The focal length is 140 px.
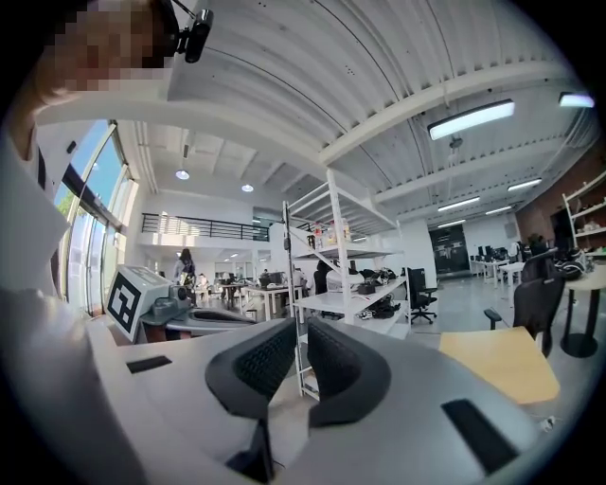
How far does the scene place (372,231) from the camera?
2.316m

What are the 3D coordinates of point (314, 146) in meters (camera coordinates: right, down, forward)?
(0.152, -1.328, 1.698)

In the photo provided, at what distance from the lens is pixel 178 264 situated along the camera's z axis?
8.260 ft

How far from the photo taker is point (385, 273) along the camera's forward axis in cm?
168.1

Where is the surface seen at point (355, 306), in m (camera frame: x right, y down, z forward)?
(0.356, 0.418, 0.906)

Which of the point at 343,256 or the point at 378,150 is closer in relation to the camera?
the point at 343,256

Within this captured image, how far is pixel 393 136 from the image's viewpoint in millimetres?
1458

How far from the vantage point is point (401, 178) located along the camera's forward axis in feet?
7.805

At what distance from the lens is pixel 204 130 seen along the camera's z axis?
101.5cm

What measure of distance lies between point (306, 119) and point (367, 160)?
1.181 metres

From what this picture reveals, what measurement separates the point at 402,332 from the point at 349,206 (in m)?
2.179

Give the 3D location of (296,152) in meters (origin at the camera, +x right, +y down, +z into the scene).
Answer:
(-0.078, -1.100, 1.515)

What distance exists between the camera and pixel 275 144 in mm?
1366

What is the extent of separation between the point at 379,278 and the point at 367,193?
1.906 metres

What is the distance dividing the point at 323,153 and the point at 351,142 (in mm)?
436

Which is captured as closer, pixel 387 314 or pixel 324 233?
pixel 324 233

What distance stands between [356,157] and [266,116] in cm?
138.2

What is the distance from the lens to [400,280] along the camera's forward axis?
5.884 ft

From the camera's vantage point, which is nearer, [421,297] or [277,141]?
[277,141]

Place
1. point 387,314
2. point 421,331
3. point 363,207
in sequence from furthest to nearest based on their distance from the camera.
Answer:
point 421,331
point 387,314
point 363,207

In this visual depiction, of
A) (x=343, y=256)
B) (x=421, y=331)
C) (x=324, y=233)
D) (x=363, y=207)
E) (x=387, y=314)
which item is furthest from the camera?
(x=421, y=331)

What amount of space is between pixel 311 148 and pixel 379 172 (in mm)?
1362

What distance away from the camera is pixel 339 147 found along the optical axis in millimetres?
1546
